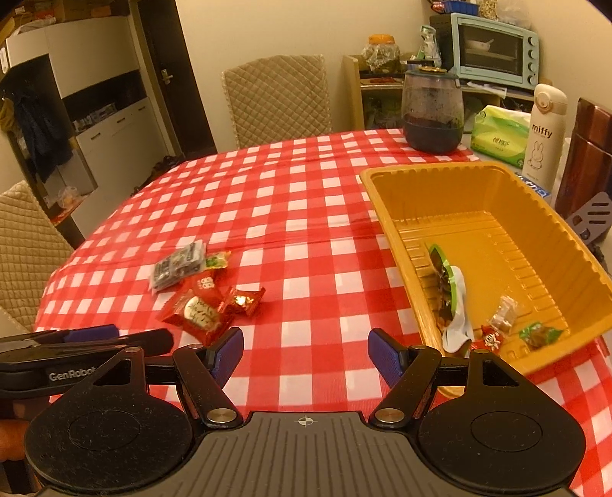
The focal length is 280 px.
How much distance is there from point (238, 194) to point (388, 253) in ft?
0.942

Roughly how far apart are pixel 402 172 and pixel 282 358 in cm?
25.0

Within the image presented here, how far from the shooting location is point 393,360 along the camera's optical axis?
0.100 m

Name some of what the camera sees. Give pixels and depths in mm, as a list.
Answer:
- orange tray [386,214]: 259 mm

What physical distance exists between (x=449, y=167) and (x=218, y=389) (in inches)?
14.03

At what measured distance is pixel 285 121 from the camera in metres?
1.102

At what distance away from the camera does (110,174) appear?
1958 millimetres

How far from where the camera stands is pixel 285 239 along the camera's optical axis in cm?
35.8

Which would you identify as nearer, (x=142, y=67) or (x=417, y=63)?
(x=417, y=63)

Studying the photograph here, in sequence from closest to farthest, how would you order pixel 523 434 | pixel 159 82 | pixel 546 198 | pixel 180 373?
1. pixel 523 434
2. pixel 180 373
3. pixel 546 198
4. pixel 159 82

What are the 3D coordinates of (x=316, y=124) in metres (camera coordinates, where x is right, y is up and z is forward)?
(0.048, 0.591, 1.108)

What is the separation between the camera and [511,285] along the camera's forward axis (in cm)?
24.9

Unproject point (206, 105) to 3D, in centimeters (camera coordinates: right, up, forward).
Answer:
(-50.7, 81.8, 125.0)

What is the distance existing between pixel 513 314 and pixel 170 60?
3.418 m

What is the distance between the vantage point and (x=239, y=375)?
235mm

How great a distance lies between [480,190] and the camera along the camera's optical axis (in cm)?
32.6

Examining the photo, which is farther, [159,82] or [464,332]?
[159,82]

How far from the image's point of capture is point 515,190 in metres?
0.281
